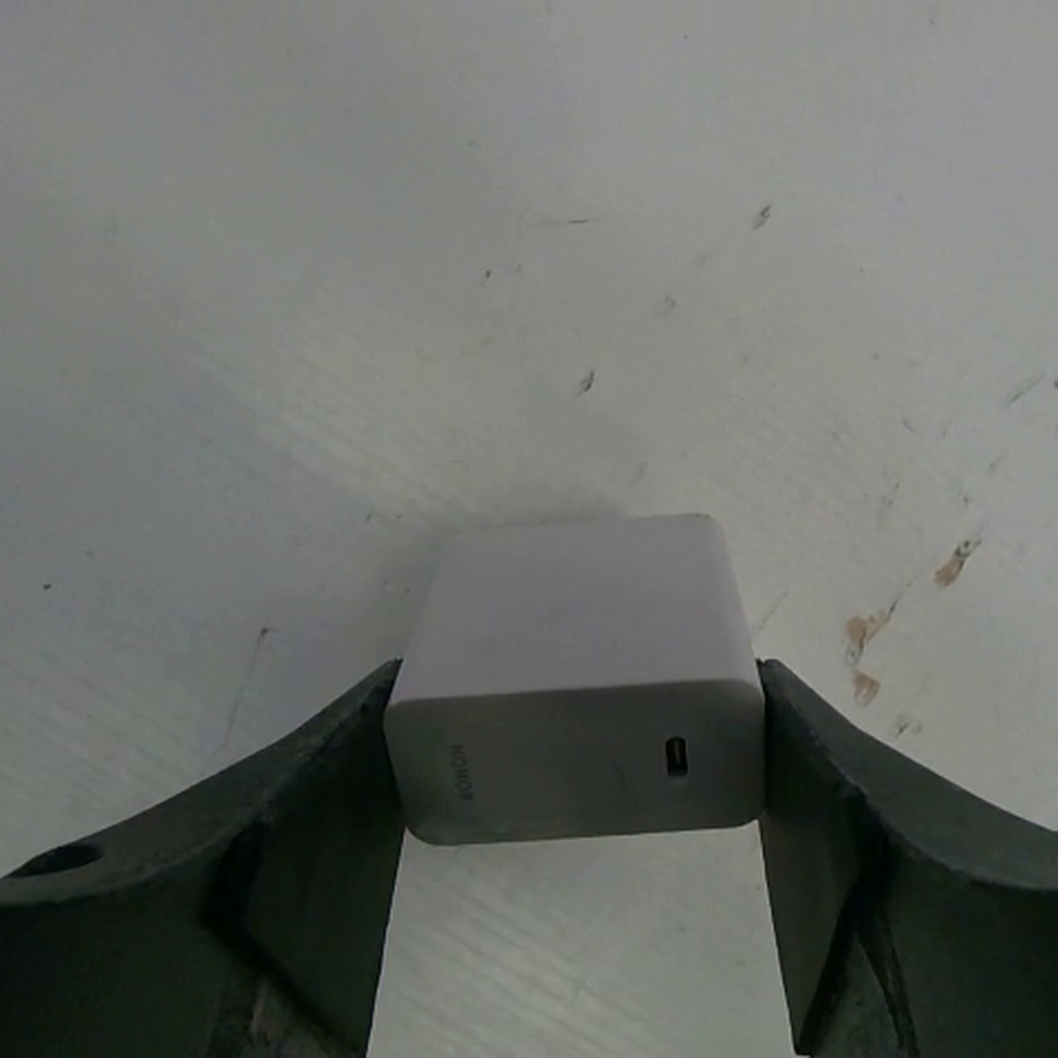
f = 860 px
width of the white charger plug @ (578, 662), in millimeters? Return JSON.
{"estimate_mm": 51}
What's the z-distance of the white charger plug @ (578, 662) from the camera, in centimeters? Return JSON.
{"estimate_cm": 12.2}
